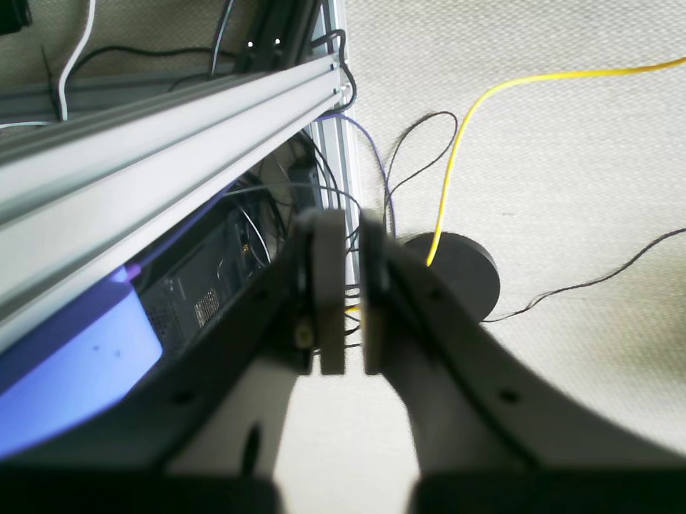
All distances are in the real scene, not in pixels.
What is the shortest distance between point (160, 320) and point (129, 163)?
371 mm

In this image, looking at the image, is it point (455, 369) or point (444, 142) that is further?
point (444, 142)

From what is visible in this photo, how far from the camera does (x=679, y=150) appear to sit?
1.895 ft

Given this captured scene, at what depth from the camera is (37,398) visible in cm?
14.4

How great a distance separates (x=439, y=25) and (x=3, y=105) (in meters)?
0.869

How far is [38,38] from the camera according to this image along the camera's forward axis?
0.750 m

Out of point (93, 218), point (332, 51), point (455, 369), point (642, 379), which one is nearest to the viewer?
point (455, 369)

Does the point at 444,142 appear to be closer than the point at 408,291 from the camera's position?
No

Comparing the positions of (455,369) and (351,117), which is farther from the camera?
(351,117)

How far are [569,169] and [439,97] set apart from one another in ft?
0.792

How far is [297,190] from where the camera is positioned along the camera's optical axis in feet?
2.417

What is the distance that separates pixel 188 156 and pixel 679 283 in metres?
0.820

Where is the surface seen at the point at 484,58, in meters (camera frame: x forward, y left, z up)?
(0.578, -0.211, 0.296)

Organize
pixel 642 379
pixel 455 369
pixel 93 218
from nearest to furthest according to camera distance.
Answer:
pixel 455 369, pixel 93 218, pixel 642 379

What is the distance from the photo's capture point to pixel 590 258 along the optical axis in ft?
2.273

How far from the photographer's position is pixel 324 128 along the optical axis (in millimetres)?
655

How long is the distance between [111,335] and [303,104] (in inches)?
13.68

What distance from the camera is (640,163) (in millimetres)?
598

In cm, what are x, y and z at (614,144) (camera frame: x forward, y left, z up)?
(59.4, -41.8, 17.4)

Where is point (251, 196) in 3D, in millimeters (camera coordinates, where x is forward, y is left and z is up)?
(744, 173, 114)

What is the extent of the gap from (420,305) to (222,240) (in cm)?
62.8

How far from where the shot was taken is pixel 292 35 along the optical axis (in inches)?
17.05

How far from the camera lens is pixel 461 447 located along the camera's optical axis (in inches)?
2.50
